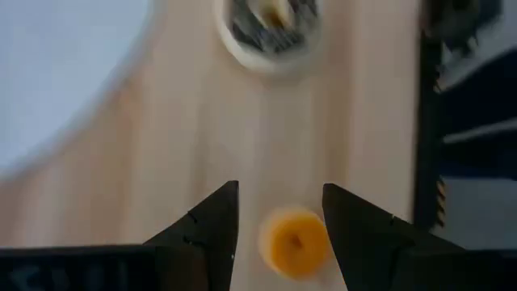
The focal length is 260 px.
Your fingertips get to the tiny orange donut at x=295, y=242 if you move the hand two centimetres to the right, eight centimetres down and six centimetres forward.
